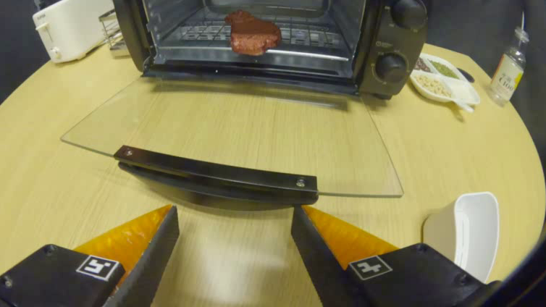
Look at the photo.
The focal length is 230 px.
Question: Which is at less depth: the spot at column 78, row 24 or the spot at column 313, row 169?
Answer: The spot at column 313, row 169

Question: how far between the spot at column 210, row 30 and the spot at column 313, row 169
Round it. Don't use digits.
Answer: Ten inches

Question: For this image, determine the depth of the spot at column 178, row 96. Round it. Don't use digits.
Answer: Eleven inches

Question: Does the spot at column 337, row 185 or the spot at column 210, row 30 sit farther from the camera?
Answer: The spot at column 210, row 30

Question: Now find how far the spot at column 178, row 96 is from the spot at column 337, row 185. Round it. Don't use digits.
Answer: Nine inches

